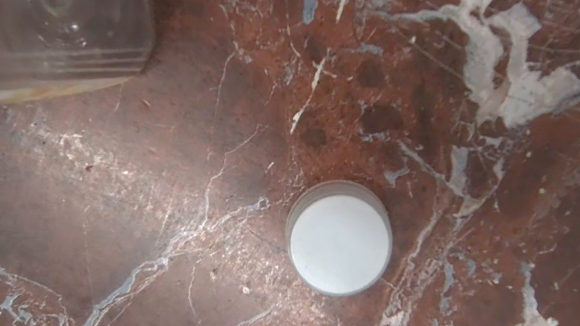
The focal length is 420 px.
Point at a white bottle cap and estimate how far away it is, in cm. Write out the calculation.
Pixel: (337, 223)
Edge pixels: (339, 181), (339, 295)
Size in pixels = 295 − 181 = 114 px
Physical size ≈ 4.1 cm
Depth = focal length × physical size ÷ size in pixels = 420 × 4.1 ÷ 114 = 15.1 cm
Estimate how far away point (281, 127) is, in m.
0.155
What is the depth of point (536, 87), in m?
0.147
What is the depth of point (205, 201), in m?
0.164
